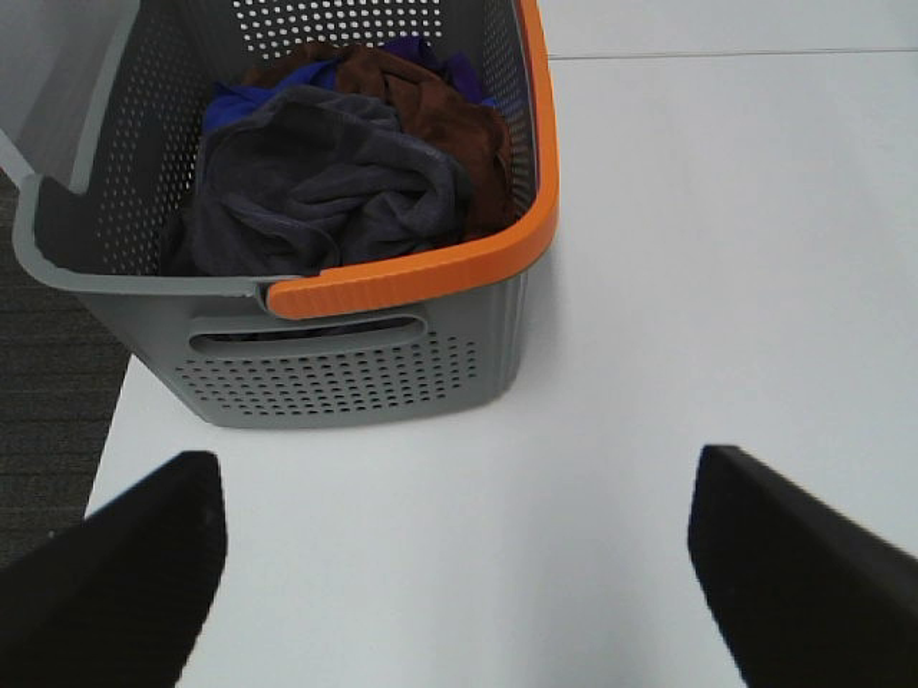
How much lateral travel brings the tool tip in line with the grey basket located at [359, 380]? Roughly is fine. Reply in plain English. Just about 2 inches to the left.
Can you tell me the distance from the gripper's fingers to the brown cloth located at [429, 109]? Roughly is fine. Reply in plain English. That's about 17 inches.
How far should the end effector advance along its axis to be level with the grey basket located at [359, 380]? Roughly is fine. Reply in plain English. That'd be 10 inches.
